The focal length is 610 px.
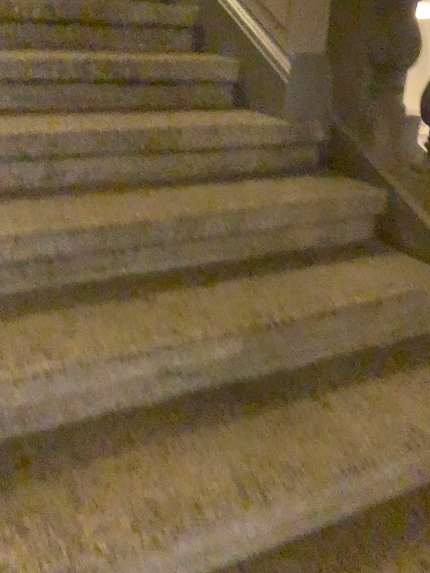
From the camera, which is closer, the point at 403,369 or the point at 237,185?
the point at 403,369

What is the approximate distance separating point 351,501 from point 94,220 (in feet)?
2.80

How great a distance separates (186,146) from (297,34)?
0.53 metres

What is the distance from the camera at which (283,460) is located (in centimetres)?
112

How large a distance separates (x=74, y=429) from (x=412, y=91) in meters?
1.29

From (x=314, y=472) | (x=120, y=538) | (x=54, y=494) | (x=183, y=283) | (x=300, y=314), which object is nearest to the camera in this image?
(x=120, y=538)

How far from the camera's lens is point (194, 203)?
156 centimetres

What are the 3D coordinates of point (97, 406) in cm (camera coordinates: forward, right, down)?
(126, -24, 25)

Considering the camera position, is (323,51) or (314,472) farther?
(323,51)

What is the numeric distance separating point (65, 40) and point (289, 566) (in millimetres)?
1772

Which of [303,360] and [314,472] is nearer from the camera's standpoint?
[314,472]

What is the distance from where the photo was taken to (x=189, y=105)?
1.95 meters

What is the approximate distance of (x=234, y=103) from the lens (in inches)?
86.8

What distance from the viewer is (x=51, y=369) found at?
1.15m

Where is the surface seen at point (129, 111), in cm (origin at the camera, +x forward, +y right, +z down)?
(184, -25, -52)

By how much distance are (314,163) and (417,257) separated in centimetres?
50

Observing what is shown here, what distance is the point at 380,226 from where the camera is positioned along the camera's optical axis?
70.2 inches

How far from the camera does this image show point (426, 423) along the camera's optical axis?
49.8 inches

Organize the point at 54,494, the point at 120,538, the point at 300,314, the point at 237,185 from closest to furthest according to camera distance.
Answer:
the point at 120,538, the point at 54,494, the point at 300,314, the point at 237,185

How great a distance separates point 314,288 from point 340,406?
309mm

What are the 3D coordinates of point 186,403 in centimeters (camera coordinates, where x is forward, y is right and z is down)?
(128, -6, 25)

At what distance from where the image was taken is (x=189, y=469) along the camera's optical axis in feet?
3.61

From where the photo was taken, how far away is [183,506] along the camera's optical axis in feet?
3.36
